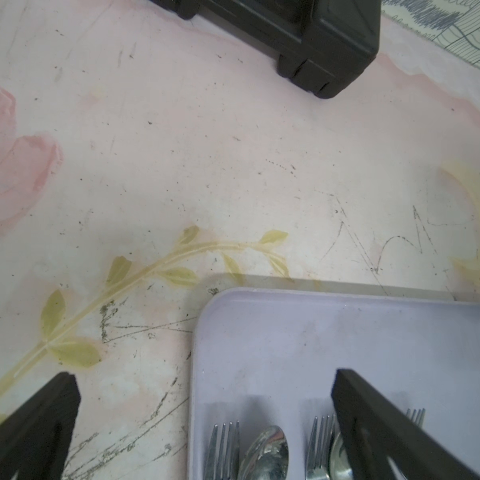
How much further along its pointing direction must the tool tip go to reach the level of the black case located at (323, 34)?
About 21.3 cm
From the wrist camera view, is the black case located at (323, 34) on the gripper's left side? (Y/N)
N
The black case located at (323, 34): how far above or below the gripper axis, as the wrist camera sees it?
12.7 cm up
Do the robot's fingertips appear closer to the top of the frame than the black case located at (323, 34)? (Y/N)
N
